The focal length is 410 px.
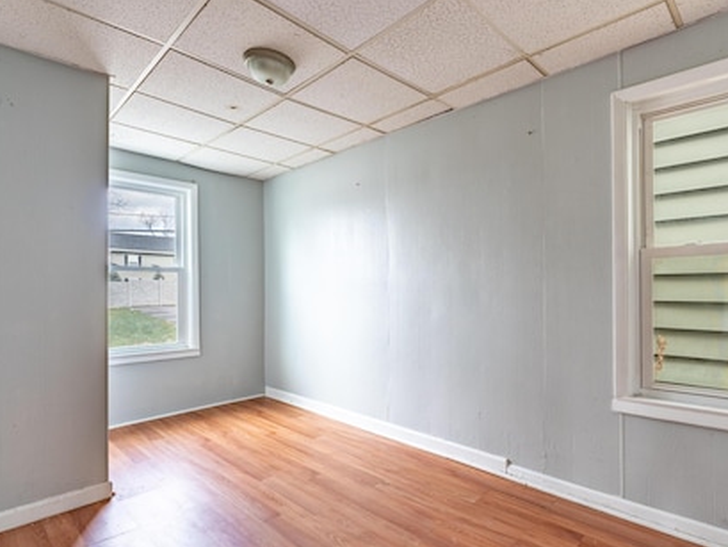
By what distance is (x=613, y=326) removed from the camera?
1.96 m

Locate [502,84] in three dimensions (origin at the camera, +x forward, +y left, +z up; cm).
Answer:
(246, -87, 113)

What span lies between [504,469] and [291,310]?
2705 millimetres

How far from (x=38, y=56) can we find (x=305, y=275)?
7.76ft

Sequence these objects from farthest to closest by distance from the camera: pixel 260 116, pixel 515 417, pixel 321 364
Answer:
pixel 321 364 > pixel 260 116 > pixel 515 417

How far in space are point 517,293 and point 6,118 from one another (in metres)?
2.91

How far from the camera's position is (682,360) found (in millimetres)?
1860

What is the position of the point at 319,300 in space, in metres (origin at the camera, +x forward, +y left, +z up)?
(4.04, 0.38, -0.28)

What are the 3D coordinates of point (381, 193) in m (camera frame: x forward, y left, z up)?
(3.41, -0.19, 0.64)

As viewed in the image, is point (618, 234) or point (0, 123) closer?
point (618, 234)

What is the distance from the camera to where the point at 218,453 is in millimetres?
3059

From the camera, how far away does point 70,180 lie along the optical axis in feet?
8.43

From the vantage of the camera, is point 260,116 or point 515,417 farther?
point 260,116

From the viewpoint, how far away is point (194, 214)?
14.2 ft

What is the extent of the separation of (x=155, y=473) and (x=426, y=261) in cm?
231

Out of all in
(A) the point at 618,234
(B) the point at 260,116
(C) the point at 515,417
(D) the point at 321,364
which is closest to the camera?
(A) the point at 618,234

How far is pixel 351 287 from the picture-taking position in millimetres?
3702

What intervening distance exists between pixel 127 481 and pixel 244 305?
7.16 feet

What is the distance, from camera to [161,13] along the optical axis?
2059mm

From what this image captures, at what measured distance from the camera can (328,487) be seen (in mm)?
2429

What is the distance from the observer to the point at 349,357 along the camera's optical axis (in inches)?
145

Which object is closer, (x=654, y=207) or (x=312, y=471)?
(x=654, y=207)

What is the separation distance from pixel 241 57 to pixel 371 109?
891mm
